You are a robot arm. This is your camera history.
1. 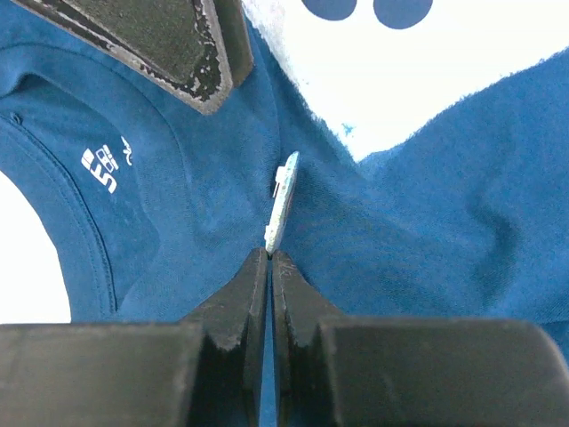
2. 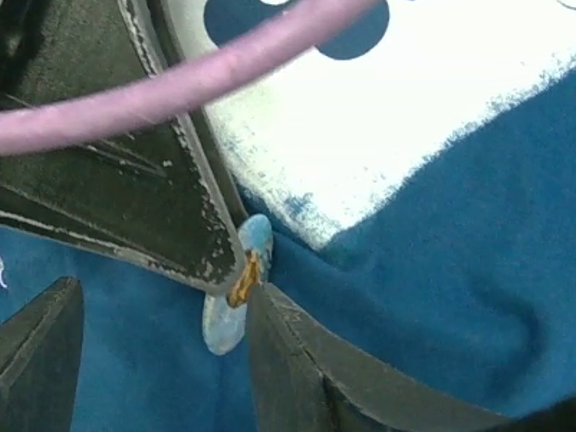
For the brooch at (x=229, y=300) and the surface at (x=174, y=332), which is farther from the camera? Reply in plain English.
When the brooch at (x=229, y=300) and the surface at (x=174, y=332) are compared by camera distance, the farther is the surface at (x=174, y=332).
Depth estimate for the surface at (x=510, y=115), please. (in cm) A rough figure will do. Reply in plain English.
The camera depth at the surface at (x=510, y=115) is 21 centimeters.
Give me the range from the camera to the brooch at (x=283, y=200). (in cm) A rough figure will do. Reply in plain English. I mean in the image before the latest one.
Along the camera's viewing axis, the brooch at (x=283, y=200) is 15 centimeters out.
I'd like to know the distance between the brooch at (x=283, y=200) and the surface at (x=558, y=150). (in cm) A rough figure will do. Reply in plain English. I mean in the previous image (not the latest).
As the crow flies, the brooch at (x=283, y=200) to the surface at (x=558, y=150) is 11 centimeters.
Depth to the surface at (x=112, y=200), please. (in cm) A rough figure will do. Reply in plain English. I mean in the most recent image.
Along the camera's viewing axis, the surface at (x=112, y=200) is 15 centimeters out.
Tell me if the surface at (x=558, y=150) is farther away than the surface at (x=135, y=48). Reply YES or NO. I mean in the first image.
YES
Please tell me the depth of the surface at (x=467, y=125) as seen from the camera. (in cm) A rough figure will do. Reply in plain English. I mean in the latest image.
The camera sees the surface at (x=467, y=125) at a depth of 21 centimeters.
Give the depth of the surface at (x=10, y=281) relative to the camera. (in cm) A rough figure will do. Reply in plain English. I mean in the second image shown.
The surface at (x=10, y=281) has a depth from the camera of 20 centimeters.
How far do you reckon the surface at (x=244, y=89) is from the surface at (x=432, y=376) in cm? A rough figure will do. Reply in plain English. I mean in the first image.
Measured in 3D, the distance from the surface at (x=244, y=89) to the surface at (x=432, y=376) is 16 centimeters.
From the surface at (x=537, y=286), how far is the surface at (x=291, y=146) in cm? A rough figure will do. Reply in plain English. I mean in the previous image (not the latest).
A straight line from the surface at (x=537, y=286) to the surface at (x=291, y=146) would be 11 centimeters long.
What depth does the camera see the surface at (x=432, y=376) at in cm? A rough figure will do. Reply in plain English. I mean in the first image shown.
Seen from the camera, the surface at (x=432, y=376) lies at a depth of 3 centimeters.
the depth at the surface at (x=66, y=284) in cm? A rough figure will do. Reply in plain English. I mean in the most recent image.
The surface at (x=66, y=284) appears at a camera distance of 13 centimeters.
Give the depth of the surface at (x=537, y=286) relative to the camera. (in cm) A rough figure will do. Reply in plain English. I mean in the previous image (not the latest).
The depth of the surface at (x=537, y=286) is 15 centimeters.
